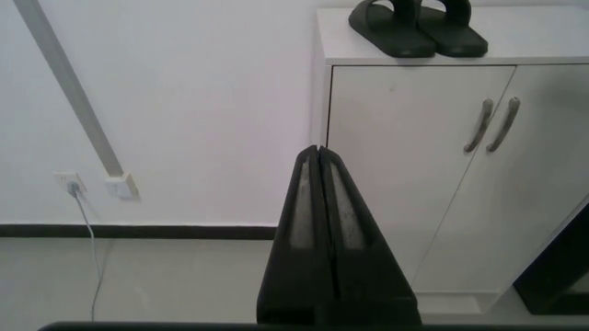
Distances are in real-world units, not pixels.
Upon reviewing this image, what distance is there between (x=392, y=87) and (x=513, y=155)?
0.241m

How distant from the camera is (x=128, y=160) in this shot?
769 mm

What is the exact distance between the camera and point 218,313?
0.814 metres

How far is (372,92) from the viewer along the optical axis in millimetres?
374

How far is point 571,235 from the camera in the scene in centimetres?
68.3

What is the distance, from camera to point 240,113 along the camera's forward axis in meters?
0.686

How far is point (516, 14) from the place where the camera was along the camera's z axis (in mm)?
507

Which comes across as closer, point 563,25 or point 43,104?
point 563,25

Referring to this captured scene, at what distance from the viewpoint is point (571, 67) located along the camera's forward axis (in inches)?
14.27

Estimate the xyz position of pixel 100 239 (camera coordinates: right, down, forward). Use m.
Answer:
(-0.622, 0.229, 0.958)

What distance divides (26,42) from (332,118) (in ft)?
2.107

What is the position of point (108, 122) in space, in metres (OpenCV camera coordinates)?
(-0.436, -0.110, 0.700)

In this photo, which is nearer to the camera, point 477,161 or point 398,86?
point 398,86

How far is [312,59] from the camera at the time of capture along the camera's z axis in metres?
0.604

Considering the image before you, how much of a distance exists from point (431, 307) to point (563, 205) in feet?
1.536

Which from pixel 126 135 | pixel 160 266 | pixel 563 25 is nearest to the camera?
pixel 563 25

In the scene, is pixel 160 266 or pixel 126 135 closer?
pixel 126 135

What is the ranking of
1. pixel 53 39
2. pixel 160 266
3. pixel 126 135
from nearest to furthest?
1. pixel 53 39
2. pixel 126 135
3. pixel 160 266

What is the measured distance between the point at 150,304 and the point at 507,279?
0.920 m

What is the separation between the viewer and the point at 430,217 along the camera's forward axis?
0.539 meters

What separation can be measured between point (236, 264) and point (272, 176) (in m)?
0.313

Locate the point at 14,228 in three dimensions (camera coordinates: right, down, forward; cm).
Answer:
(-88.7, 19.0, 93.8)

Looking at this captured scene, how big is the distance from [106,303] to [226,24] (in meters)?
0.814
